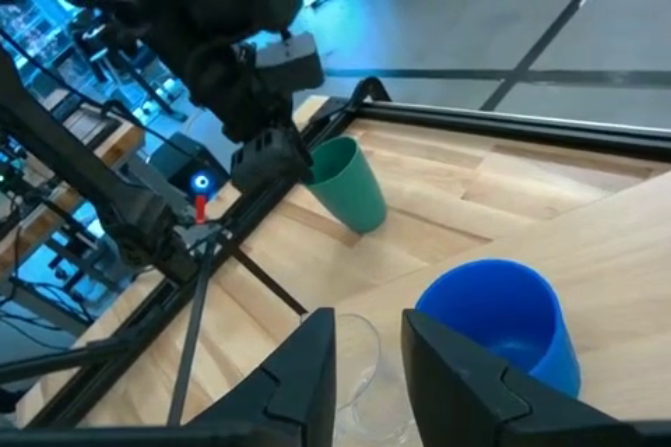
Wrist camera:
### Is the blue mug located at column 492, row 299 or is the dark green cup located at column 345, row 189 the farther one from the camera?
dark green cup

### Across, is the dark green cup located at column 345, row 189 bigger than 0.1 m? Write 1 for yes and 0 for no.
0

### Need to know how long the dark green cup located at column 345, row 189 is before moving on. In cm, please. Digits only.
11.8

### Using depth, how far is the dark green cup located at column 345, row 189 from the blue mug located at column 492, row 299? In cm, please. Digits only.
25.0

